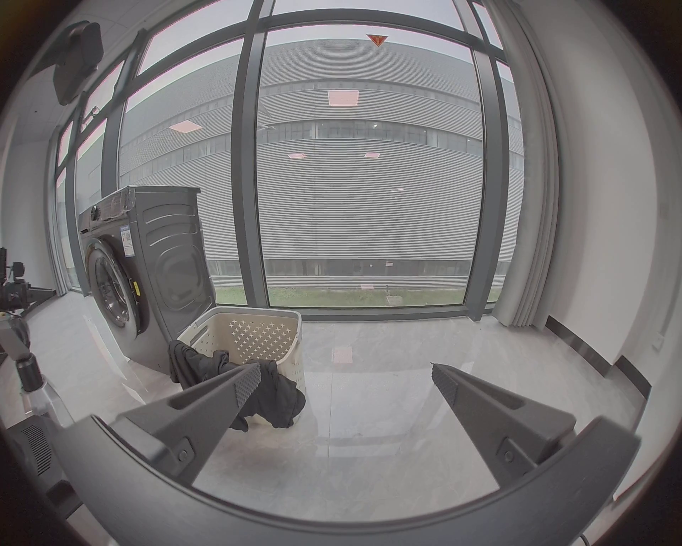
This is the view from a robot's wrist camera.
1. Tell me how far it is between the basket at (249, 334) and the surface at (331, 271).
61.8 cm.
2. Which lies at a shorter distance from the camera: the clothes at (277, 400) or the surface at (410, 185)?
The clothes at (277, 400).
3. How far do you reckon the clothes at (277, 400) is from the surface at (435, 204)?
119.1 cm.
